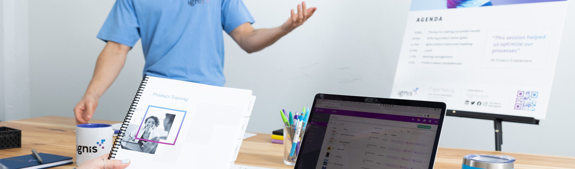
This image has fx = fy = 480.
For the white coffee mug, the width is four inches.
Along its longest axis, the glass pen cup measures four inches.
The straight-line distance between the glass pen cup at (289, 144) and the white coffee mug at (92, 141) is eighteen inches.
